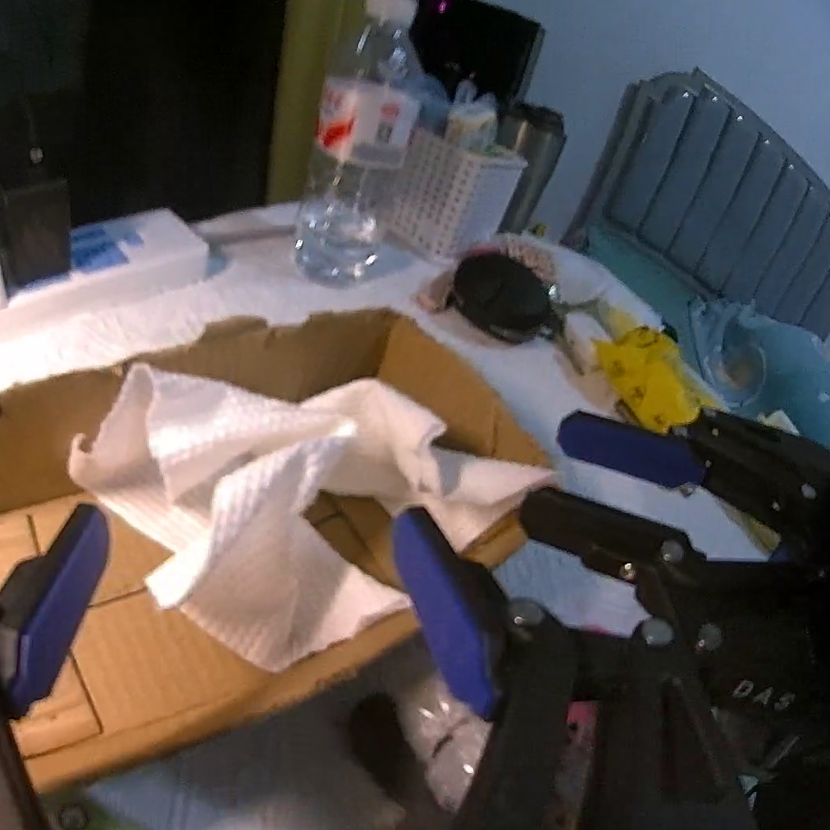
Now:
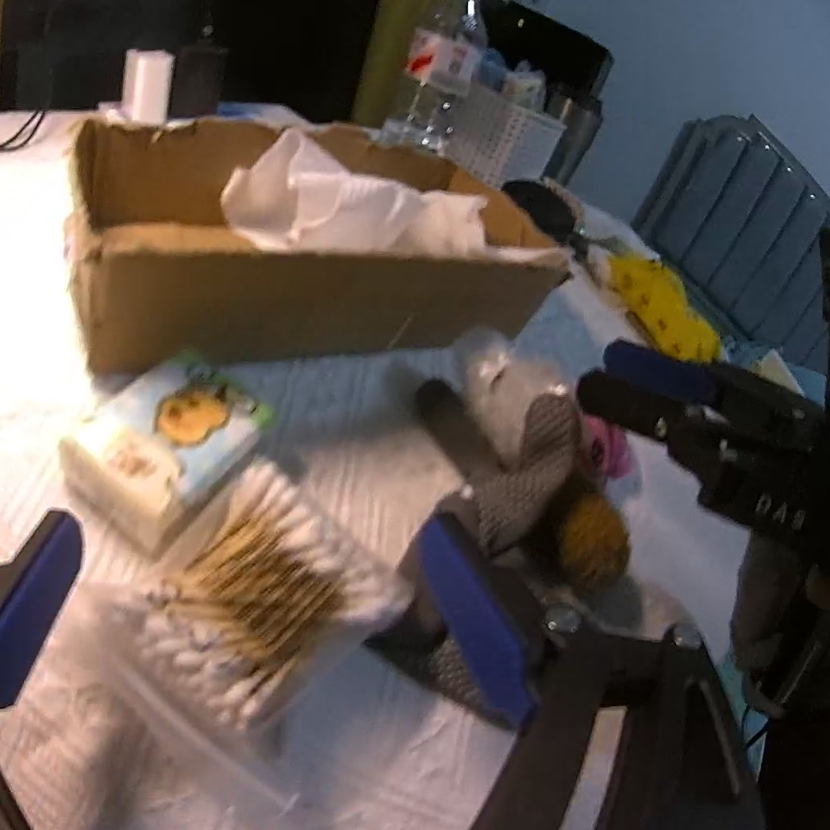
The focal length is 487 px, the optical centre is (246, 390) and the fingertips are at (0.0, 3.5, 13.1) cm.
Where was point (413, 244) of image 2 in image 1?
[340, 486]
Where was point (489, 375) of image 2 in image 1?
[432, 739]
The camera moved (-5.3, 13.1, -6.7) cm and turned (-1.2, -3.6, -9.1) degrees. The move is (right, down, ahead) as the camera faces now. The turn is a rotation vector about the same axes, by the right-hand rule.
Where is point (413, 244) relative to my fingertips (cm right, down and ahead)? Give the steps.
Same point in image 1: (340, 486)
Lens distortion: large, but it mostly cancels out here
Without the rotation = (340, 486) rotated by (1.2, 3.6, 9.1) degrees = (356, 493)
Shift in y = 493 - 244 = 249 px
Pixels from centre = 493 - 390 = 103 px
Depth = (focal length × move down - pixels from centre × move ahead) / shift = (487 × 13.1 - 103 × (-6.7)) / 249 = (6379.7 - (-690.1)) / 249 = 7069.8 / 249 = 28.4 cm
Right of the camera ≈ 10.5 cm
Down from the camera ≈ -9.2 cm
From the fingertips = (right, down, depth) - fingertips = (10.5, -9.2, 28.4) - (0.0, 3.5, 13.1) = (10.5, -12.7, 15.3) cm
Between the fingers? no
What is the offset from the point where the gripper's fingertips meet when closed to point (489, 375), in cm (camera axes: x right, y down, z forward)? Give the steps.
Same point in image 1: (432, 739)
Lens distortion: too large to triangulate
Estimated depth ≈ 19.1 cm
Right of the camera ≈ 10.5 cm
Down from the camera ≈ -0.6 cm
From the fingertips = (right, down, depth) - fingertips = (10.5, -0.6, 19.1) - (0.0, 3.5, 13.1) = (10.5, -4.1, 6.0) cm
Between the fingers? no
